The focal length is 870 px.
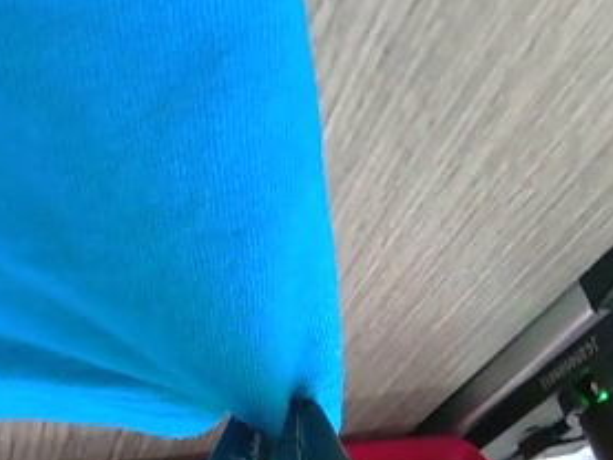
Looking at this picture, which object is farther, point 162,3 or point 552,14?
point 552,14

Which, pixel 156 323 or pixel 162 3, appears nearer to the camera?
pixel 162 3

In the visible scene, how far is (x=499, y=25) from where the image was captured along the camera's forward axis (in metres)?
0.14

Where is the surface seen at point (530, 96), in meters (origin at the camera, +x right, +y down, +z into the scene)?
(0.041, -0.024, 0.161)

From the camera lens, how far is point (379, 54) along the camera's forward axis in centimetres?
13.8

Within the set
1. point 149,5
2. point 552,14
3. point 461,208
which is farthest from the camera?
point 461,208

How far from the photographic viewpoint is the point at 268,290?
0.452 ft

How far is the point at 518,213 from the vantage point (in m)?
0.20

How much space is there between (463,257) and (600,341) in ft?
0.33

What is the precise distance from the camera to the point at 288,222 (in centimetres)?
13.4

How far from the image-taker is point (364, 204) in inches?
6.90

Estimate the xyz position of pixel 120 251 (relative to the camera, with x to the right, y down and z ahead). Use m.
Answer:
(-0.029, 0.003, 0.136)

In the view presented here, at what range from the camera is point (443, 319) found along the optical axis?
9.49 inches

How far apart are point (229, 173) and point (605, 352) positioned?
200mm

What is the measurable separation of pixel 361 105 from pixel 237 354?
47mm

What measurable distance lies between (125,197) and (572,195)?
11.2cm

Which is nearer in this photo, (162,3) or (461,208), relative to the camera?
(162,3)

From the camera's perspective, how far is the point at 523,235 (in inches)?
8.28

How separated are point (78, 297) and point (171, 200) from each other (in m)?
0.03

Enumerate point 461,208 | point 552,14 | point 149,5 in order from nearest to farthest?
point 149,5 < point 552,14 < point 461,208

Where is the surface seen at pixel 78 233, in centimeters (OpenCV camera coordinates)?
(-3.5, 0.1, 13.5)

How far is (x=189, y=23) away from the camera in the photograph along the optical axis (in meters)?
0.11

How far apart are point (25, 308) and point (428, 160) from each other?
0.261ft
